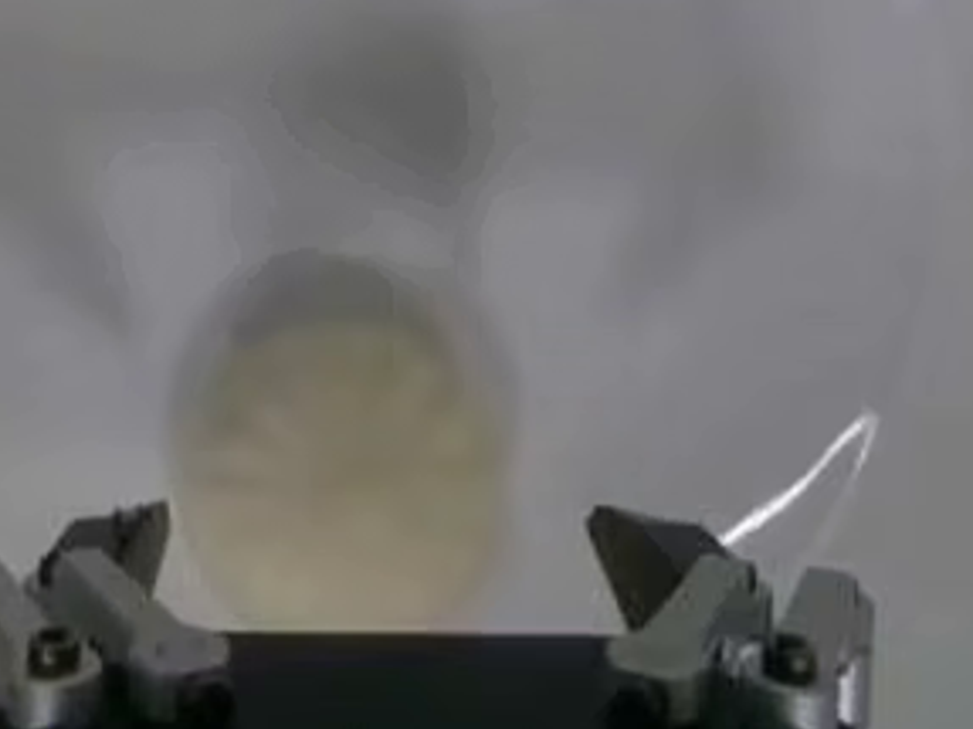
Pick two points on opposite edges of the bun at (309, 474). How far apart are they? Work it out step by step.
Actual span ~ 8.5 cm
Edge pixels: (177, 474), (500, 474)
Span in the image = 500 - 177 = 323 px
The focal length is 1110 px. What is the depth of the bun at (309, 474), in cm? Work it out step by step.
Distance from the camera = focal length * actual span / span in the image = 1110 * 8.5 / 323 = 29.2 cm
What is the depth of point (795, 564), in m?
0.312
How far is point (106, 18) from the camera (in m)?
0.280
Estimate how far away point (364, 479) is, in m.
0.291
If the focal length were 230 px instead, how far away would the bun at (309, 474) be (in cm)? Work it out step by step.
Distance from the camera = focal length * actual span / span in the image = 230 * 8.5 / 323 = 6.1 cm
